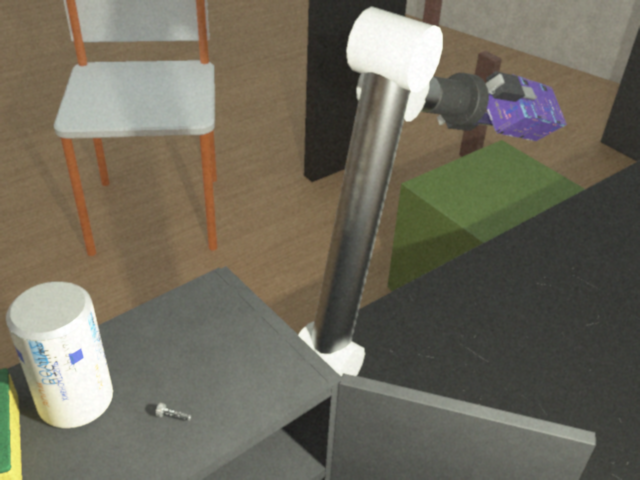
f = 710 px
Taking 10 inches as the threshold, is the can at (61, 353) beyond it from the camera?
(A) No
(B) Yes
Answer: (B) Yes
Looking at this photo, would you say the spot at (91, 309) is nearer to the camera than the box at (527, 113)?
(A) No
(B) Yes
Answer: (B) Yes
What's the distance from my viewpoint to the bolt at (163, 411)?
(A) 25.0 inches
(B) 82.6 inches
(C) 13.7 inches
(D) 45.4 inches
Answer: (A) 25.0 inches
